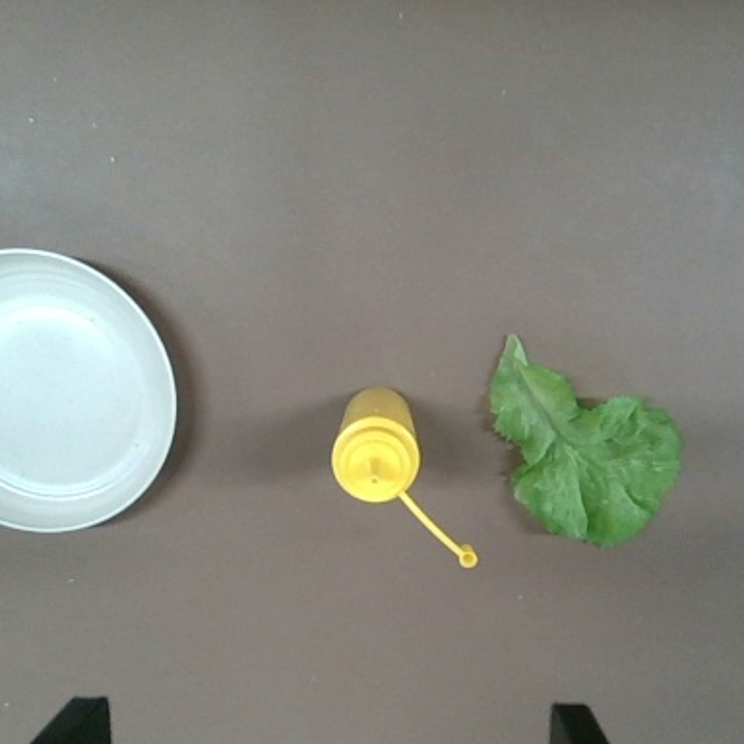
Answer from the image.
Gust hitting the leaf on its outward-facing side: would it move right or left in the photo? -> Left.
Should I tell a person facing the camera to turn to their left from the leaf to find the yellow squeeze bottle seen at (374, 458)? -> No.
